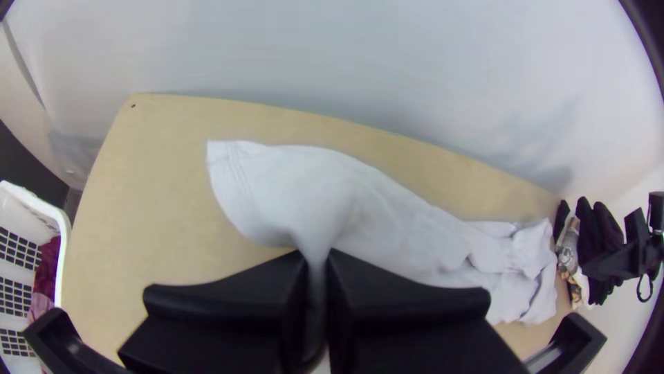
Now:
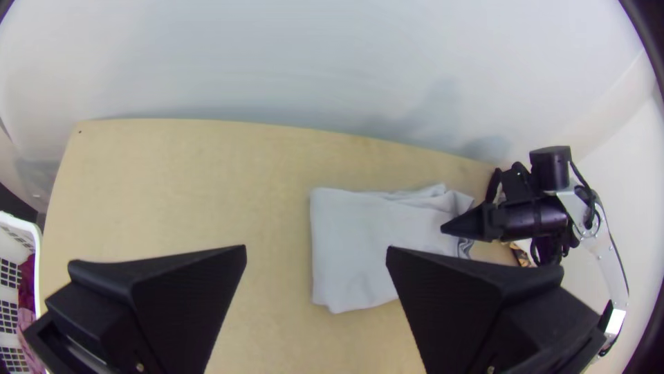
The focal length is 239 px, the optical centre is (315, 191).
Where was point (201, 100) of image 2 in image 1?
[303, 88]
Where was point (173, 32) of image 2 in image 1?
out of view
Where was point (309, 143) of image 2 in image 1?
[420, 157]
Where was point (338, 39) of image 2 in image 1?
[470, 49]
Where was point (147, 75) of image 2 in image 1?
[238, 46]
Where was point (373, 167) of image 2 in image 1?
[476, 191]
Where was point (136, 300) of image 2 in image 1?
on the gripper
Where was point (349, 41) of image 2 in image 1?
[479, 54]
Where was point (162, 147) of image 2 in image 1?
[250, 139]
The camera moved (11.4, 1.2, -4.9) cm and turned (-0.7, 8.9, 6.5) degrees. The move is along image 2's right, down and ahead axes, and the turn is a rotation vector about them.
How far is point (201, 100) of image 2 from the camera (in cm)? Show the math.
In image 1: (303, 88)
Lens distortion: too large to triangulate
Estimated depth ~ 35.9 cm
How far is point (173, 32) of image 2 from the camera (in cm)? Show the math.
In image 1: out of view, so can't triangulate
Estimated depth ~ 23.3 cm
